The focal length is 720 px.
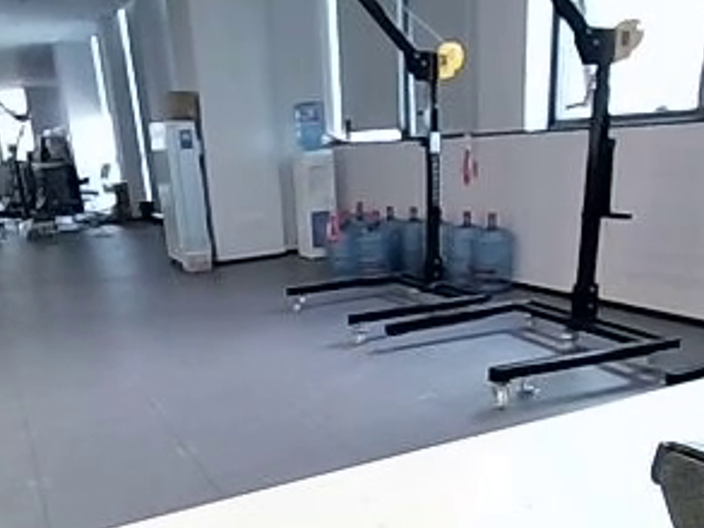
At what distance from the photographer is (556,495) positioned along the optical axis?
0.538 metres

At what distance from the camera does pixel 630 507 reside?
514mm

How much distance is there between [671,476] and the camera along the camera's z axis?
92mm

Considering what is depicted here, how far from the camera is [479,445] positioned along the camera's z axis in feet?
2.056

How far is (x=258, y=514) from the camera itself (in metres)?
0.526

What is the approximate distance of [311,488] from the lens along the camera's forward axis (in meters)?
0.563

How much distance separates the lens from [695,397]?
712 millimetres
